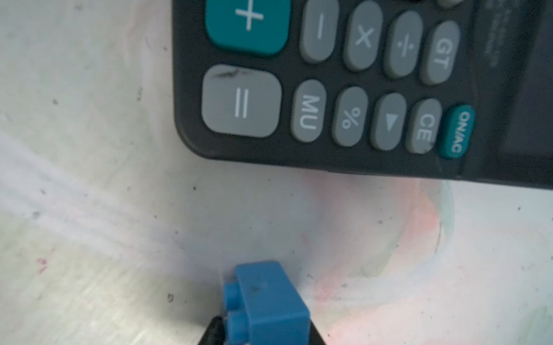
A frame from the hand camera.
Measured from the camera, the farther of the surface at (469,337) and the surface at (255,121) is the surface at (469,337).
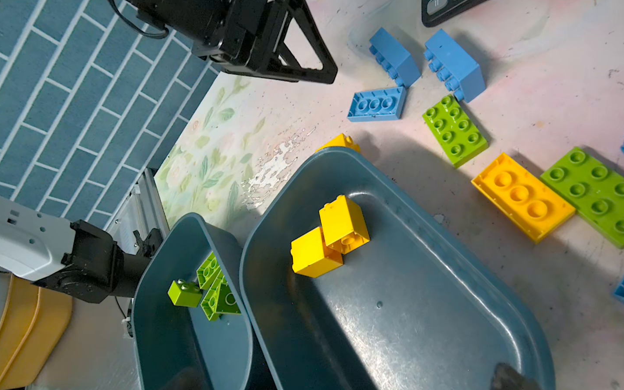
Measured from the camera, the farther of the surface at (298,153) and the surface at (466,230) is the surface at (298,153).
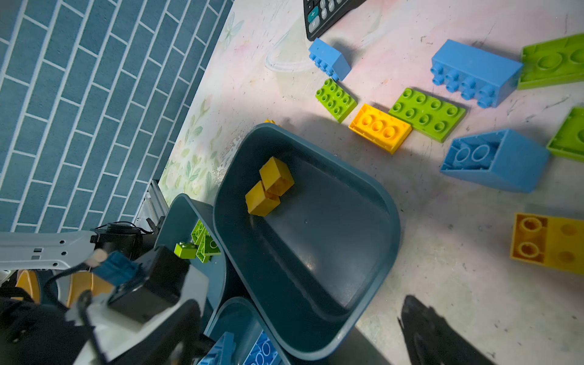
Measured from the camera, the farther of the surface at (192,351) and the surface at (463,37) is the surface at (463,37).
